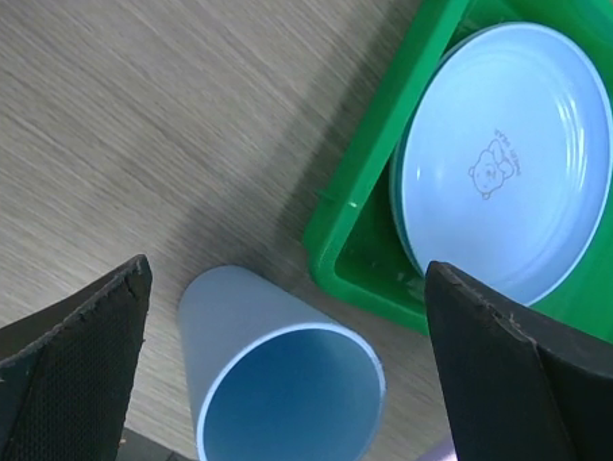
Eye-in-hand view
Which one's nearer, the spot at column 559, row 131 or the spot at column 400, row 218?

the spot at column 400, row 218

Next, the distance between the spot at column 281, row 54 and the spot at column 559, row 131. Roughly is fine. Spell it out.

two hundred nineteen millimetres

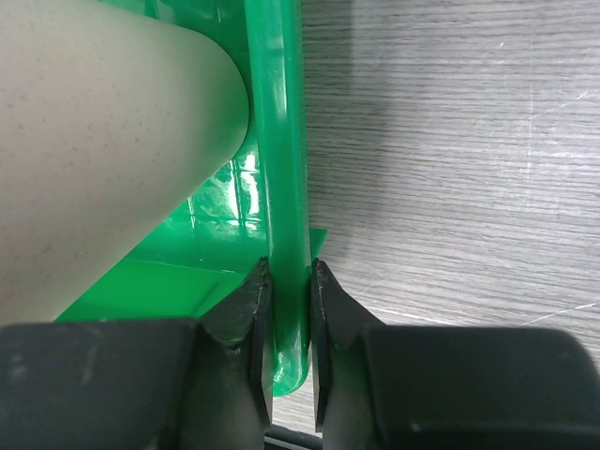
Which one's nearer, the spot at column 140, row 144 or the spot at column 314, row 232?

the spot at column 140, row 144

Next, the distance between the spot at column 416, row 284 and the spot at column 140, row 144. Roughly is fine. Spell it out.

one hundred thirty-four millimetres

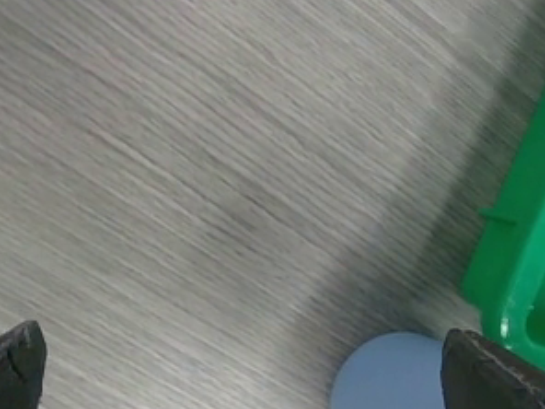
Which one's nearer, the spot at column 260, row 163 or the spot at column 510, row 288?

the spot at column 510, row 288

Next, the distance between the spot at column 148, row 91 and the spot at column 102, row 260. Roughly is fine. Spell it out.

sixty-seven millimetres

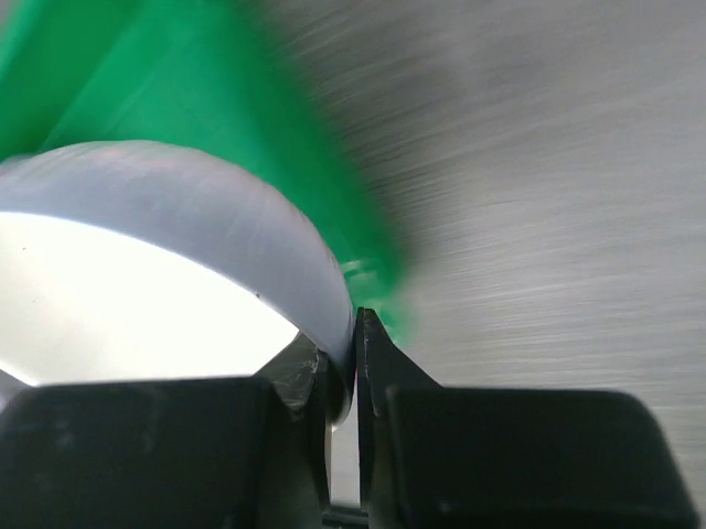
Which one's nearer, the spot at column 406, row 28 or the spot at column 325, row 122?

the spot at column 406, row 28

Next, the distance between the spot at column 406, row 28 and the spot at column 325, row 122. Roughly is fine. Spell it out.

sixty-four millimetres

